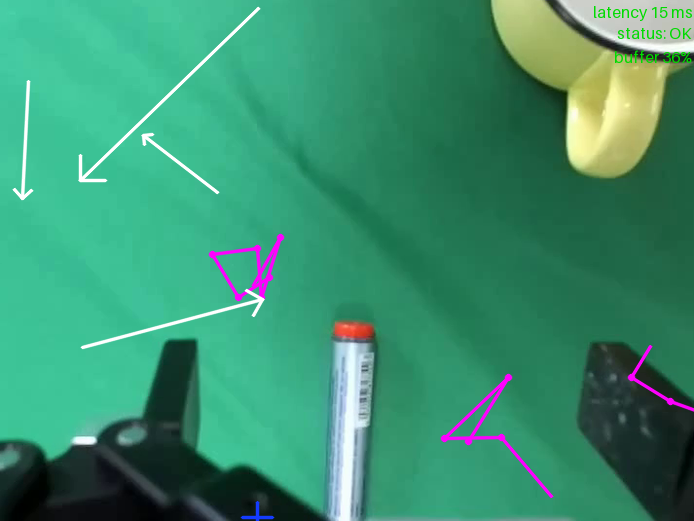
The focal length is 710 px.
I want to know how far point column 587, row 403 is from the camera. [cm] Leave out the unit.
16.6

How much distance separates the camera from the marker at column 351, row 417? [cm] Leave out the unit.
31.1

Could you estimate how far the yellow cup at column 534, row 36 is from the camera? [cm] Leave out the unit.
26.5

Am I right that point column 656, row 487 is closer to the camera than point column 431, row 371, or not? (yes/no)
yes

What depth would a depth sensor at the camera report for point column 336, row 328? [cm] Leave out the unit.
31.4

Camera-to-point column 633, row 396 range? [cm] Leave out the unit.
14.5

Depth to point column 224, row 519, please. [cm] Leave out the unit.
8.6

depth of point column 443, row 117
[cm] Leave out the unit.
31.4

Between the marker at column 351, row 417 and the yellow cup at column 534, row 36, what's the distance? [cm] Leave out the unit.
16.7

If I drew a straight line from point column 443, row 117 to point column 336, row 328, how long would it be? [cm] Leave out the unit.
10.2

